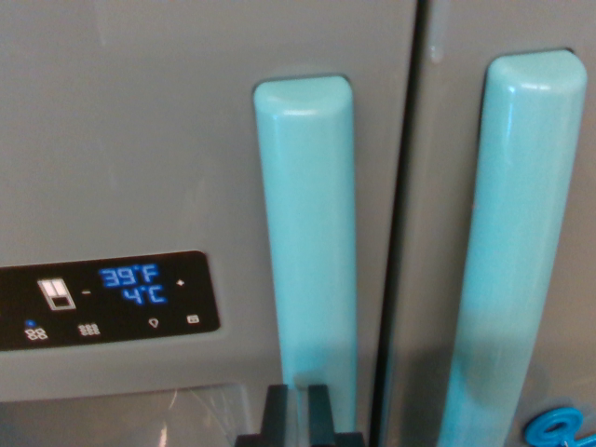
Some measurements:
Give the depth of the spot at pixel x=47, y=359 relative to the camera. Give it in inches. 6.9 inches
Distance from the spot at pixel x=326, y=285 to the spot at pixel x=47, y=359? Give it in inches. 3.7 inches
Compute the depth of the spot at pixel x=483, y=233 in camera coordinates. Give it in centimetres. 14.0 centimetres
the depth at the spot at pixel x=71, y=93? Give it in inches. 5.0 inches
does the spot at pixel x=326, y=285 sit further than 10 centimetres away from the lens Yes
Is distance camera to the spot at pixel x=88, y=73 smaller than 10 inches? Yes
